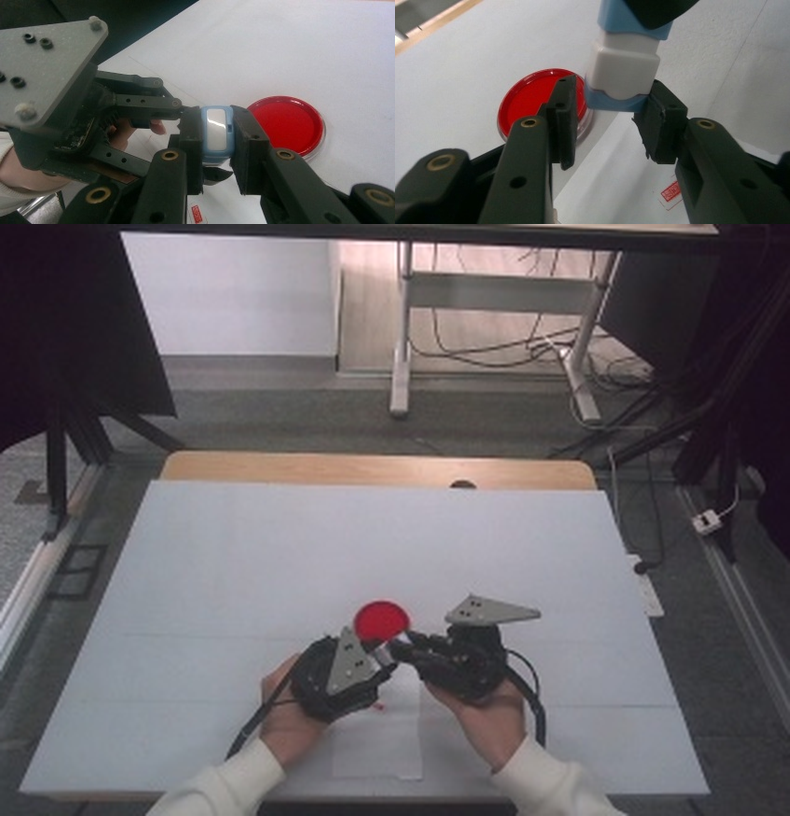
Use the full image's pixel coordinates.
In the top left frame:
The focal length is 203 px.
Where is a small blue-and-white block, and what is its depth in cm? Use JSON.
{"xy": [214, 134], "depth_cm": 9.0}
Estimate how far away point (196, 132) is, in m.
0.081
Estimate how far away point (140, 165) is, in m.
0.125
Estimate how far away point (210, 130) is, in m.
0.091
